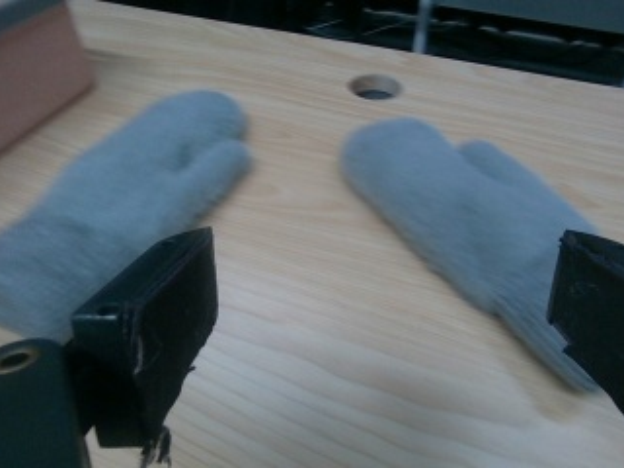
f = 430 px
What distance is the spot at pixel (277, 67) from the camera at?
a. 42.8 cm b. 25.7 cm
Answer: a
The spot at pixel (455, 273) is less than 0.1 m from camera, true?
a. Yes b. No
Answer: b
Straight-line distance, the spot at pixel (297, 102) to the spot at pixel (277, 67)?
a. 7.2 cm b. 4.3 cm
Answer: a
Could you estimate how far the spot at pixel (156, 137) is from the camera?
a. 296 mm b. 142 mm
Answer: a
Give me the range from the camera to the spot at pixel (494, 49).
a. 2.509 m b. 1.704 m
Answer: b
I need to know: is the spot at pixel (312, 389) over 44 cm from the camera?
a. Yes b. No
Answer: b
